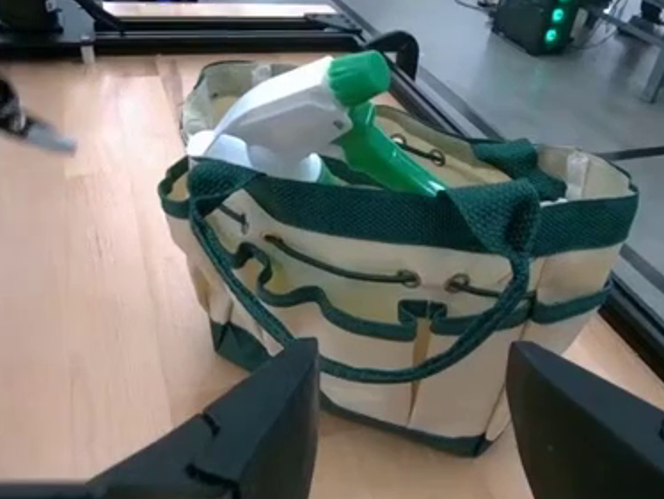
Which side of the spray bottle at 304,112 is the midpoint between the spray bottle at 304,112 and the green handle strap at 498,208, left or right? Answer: Right
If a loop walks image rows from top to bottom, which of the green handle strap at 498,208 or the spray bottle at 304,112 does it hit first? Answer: The spray bottle
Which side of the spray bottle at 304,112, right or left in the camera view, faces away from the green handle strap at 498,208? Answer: Left
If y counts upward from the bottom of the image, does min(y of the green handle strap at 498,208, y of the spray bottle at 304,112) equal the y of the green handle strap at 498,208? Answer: Yes
